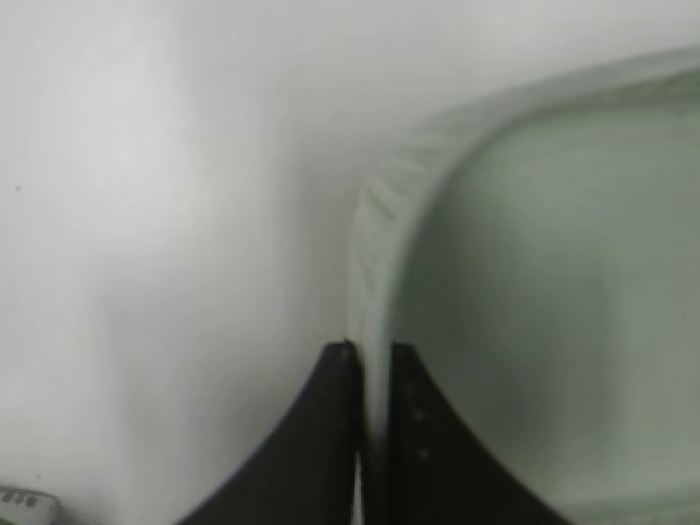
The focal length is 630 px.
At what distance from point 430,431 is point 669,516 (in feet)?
0.466

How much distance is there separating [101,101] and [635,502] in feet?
0.615

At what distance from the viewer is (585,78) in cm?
17.6

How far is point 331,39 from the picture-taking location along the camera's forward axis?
0.553 feet

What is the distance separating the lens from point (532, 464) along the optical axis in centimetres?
18.2

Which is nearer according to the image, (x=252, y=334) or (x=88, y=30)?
(x=88, y=30)

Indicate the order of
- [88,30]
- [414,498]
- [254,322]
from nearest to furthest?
[414,498]
[88,30]
[254,322]

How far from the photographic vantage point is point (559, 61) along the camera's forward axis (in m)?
0.179

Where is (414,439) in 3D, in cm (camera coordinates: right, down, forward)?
(0.9, 2.3, 8.6)

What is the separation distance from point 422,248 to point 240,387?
0.223ft

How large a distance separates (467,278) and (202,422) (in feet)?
0.284

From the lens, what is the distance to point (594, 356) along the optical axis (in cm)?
17.8

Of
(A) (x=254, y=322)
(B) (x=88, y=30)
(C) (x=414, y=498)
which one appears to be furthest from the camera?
(A) (x=254, y=322)

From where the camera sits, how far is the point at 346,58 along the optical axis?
0.170 meters

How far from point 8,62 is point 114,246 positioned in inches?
2.06

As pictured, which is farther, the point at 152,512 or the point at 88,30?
the point at 152,512

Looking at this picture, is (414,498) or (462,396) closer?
(414,498)

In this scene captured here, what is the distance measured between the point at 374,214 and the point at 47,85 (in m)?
0.091

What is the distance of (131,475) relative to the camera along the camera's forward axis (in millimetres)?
187

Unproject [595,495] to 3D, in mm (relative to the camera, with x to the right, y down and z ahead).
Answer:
(71, 67, 189)

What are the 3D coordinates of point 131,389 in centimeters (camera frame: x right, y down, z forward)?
(-6.1, 3.5, 18.2)

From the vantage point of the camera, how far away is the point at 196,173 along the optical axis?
17.1 cm

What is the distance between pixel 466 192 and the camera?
163 millimetres
